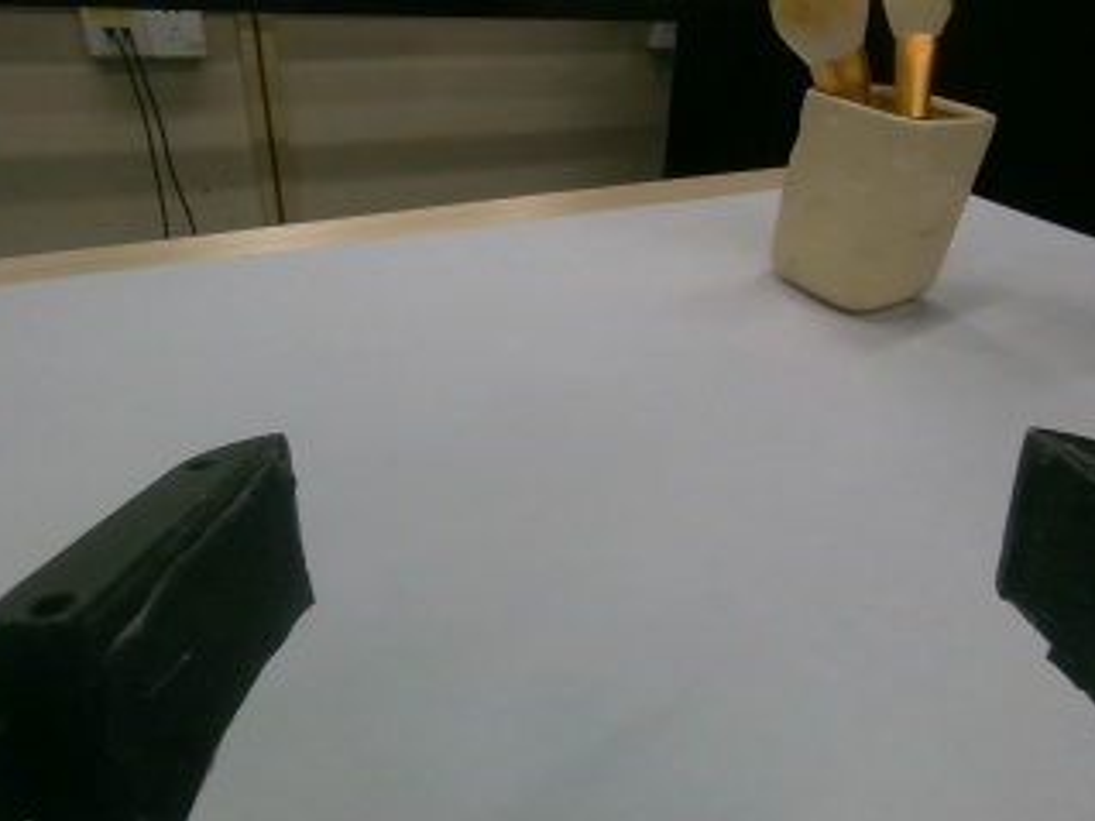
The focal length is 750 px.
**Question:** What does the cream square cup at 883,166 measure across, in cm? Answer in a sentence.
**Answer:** The span of the cream square cup at 883,166 from edge to edge is 9.3 centimeters.

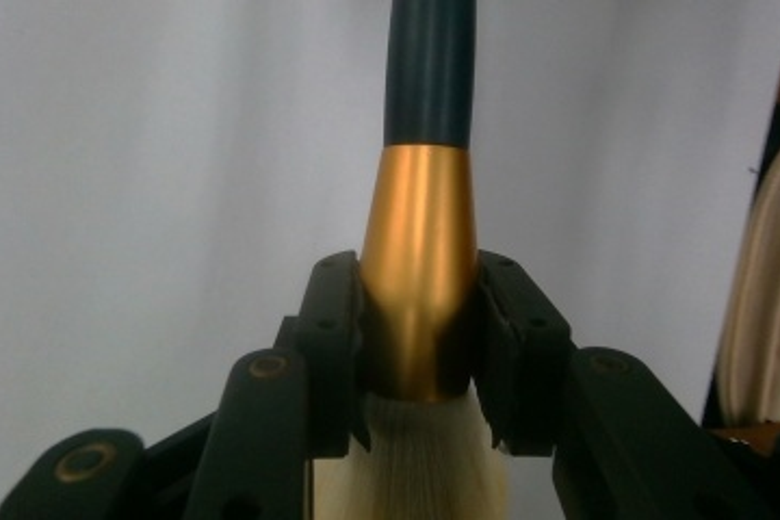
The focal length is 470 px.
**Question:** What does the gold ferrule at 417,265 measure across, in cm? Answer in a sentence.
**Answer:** The span of the gold ferrule at 417,265 from edge to edge is 1.9 centimeters.

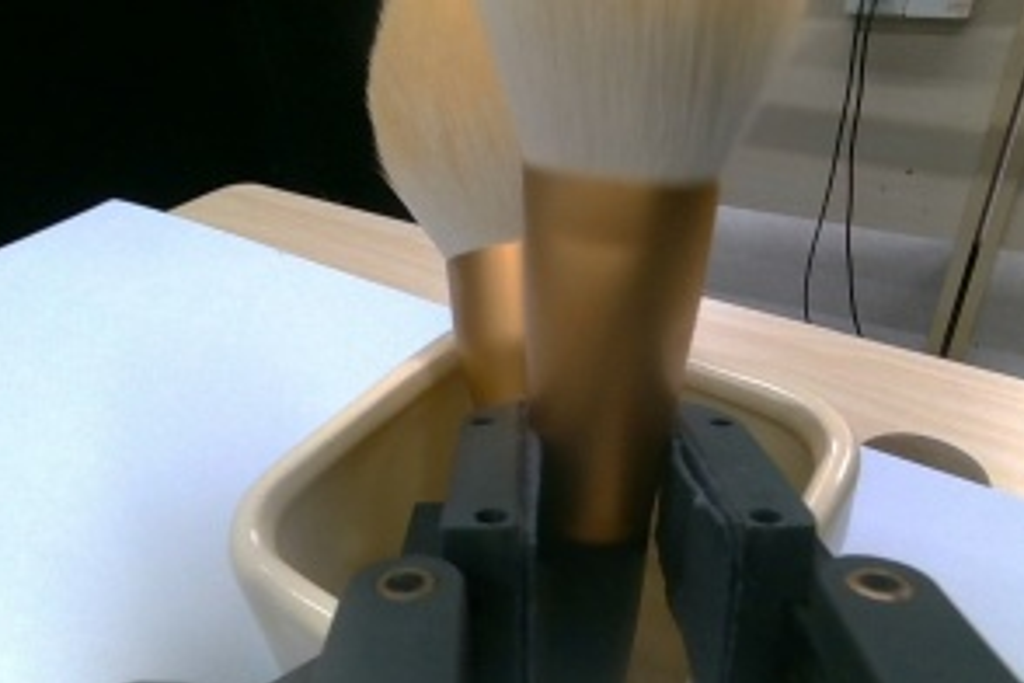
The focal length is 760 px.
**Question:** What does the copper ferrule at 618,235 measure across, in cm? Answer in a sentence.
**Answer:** The span of the copper ferrule at 618,235 from edge to edge is 1.8 centimeters.

